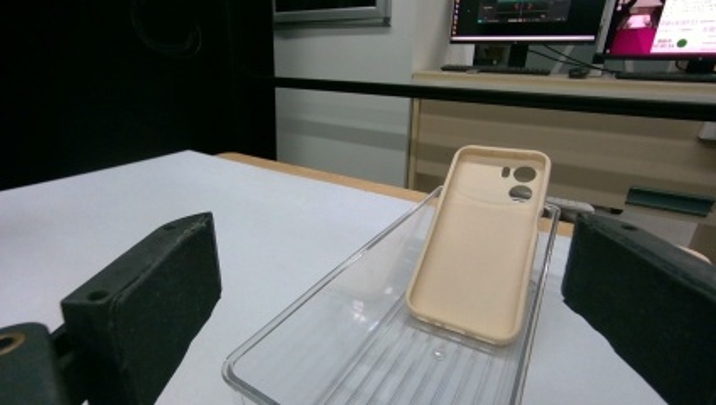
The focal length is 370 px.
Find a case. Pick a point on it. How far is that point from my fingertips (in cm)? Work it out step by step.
Where the fingertips would meet: pixel (386, 223), depth ~ 11.2 cm
Case: pixel (478, 240), depth ~ 28.5 cm
Ahead = object depth - fingertip depth = 28.5 - 11.2 = 17.3 cm
Right of the fingertips ~ 8.6 cm
Down from the fingertips ~ 2.4 cm
Straight-line distance = sqrt(ahead**2 + right**2 + down**2) = sqrt(17.3**2 + 8.6**2 + 2.4**2) = 19.5 cm
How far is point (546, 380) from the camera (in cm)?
21.7
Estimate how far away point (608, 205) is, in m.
1.272
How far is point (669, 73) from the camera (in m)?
1.267
